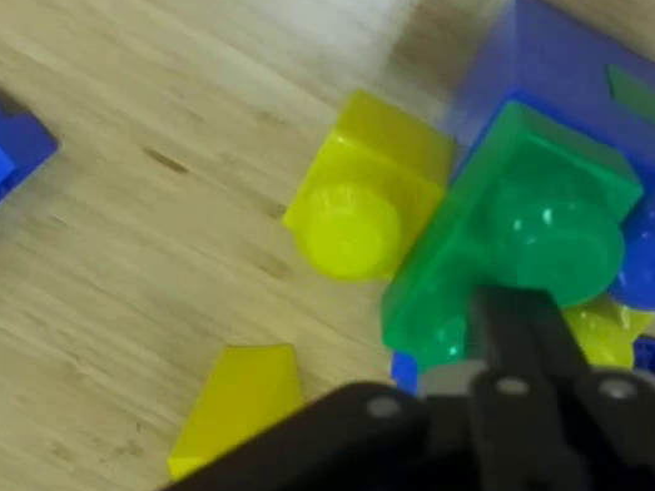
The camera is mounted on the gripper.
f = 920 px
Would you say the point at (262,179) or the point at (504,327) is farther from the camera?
The point at (262,179)
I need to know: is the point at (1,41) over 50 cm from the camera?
No
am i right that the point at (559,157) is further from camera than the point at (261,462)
Yes
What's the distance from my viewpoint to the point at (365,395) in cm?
12 cm
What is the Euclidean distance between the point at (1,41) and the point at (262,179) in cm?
11 cm
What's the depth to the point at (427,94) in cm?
33 cm
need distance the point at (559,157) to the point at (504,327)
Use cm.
5 cm
